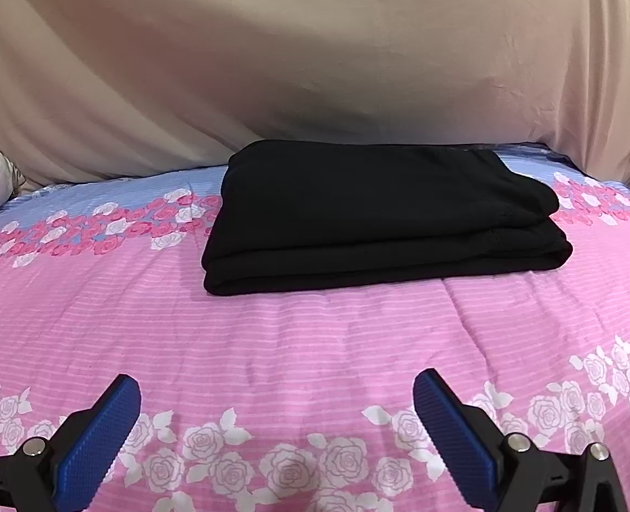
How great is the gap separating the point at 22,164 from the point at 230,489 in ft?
2.046

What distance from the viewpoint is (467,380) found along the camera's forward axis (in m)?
0.169

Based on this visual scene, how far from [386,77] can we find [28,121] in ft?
1.707

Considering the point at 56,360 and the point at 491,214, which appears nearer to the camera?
the point at 56,360

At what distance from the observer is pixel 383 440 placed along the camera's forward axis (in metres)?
0.143

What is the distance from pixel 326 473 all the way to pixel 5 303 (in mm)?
324

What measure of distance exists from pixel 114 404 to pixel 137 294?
6.80 inches

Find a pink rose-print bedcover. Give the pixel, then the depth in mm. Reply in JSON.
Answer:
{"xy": [277, 335], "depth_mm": 204}

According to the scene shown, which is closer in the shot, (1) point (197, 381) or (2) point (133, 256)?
(1) point (197, 381)

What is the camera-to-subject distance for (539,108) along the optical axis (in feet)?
1.278

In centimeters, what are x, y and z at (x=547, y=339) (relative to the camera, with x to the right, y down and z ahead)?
(16.5, 5.4, 18.7)

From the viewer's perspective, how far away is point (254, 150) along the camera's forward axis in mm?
357

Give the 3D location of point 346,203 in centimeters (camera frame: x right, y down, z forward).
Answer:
(2.4, -3.9, 24.6)

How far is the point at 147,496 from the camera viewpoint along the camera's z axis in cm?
11.1

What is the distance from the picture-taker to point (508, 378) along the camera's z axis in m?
0.166

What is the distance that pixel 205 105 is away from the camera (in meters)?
0.374

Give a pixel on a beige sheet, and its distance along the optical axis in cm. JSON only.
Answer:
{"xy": [277, 57], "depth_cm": 31.6}

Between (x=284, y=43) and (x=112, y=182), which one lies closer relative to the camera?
(x=284, y=43)

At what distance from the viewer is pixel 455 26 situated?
29.4 centimetres
